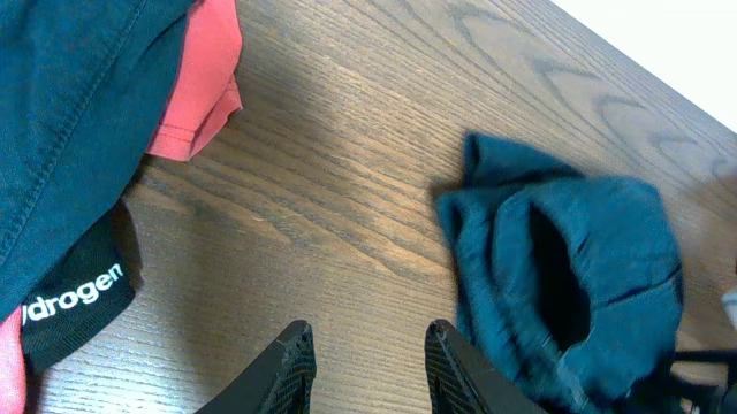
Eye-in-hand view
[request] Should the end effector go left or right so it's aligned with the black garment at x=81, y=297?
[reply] left
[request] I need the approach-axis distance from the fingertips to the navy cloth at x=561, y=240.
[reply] 19.8 centimetres
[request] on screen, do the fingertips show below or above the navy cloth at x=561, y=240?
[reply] below
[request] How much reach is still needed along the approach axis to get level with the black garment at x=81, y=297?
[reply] 5.8 centimetres
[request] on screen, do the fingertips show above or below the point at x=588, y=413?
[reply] above
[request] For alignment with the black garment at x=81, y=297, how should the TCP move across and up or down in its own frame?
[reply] left: 12.7 centimetres, then down: 3.5 centimetres
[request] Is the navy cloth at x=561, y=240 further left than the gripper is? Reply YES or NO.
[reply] NO
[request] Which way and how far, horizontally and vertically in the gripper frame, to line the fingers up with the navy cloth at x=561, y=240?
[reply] right: 15.9 centimetres, then down: 9.0 centimetres
